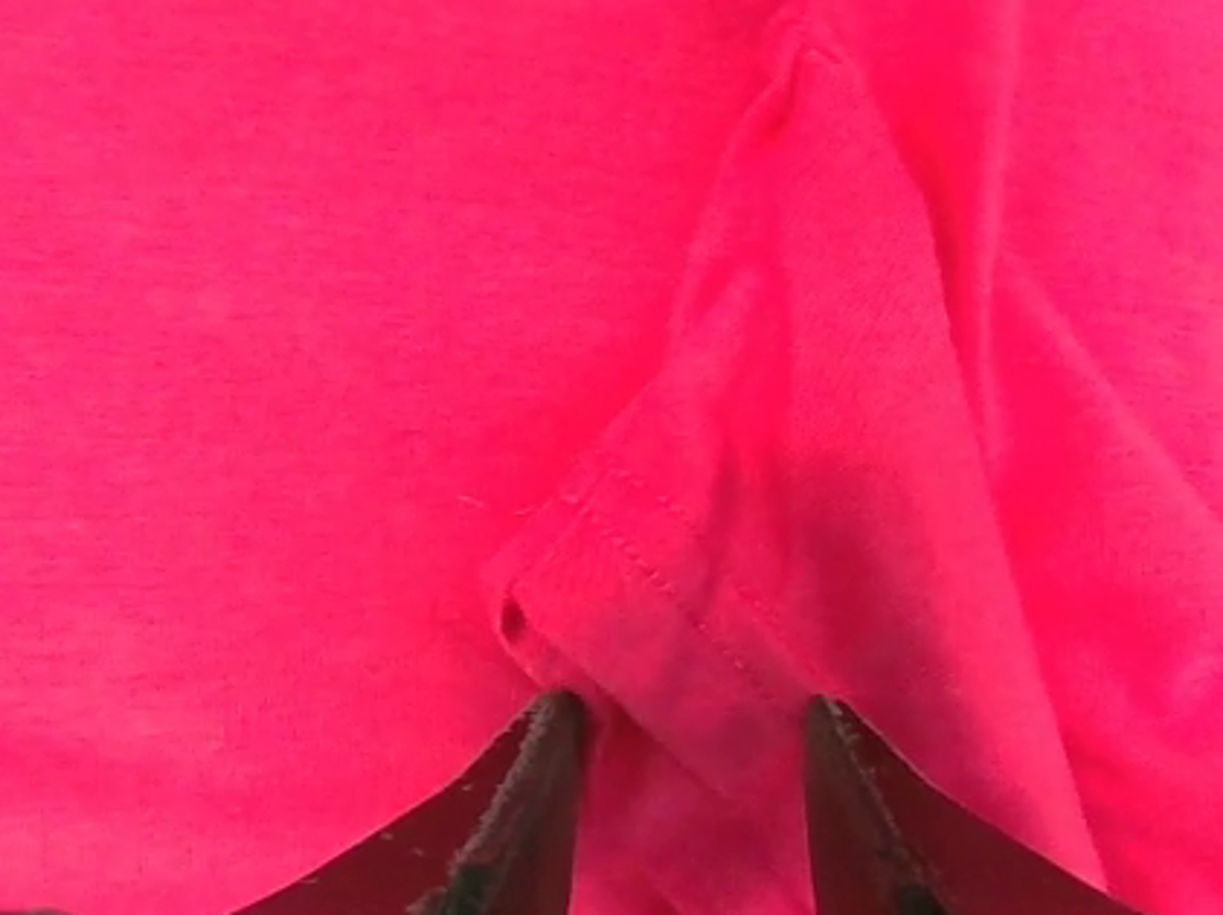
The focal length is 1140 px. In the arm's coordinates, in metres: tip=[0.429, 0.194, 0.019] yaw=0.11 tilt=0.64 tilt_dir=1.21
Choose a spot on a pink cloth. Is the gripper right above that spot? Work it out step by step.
Pink cloth: pixel (350, 309)
Where the gripper would land: (686, 724)
Gap right in the picture ≈ -0.037 m
Gap up in the picture ≈ 0.054 m
Picture right, in the arm's axes = (cos(yaw), sin(yaw)) = (cos(0.11), sin(0.11)) = (0.994, 0.110)
Picture up, in the arm's axes = (-sin(yaw), cos(yaw)) = (-0.110, 0.994)
Move = gap right × picture right + gap up × picture up = -0.037 × (0.994, 0.110) + 0.054 × (-0.110, 0.994) = (-0.043, 0.050) m
Target = tip + move = (0.429, 0.194) + (-0.043, 0.050) = (0.386, 0.244) m
Length of the move = √((-0.043)² + 0.050²) = 0.066 m
Lined up (within 0.02 m)? 0.066 ≥ 0.02, so no
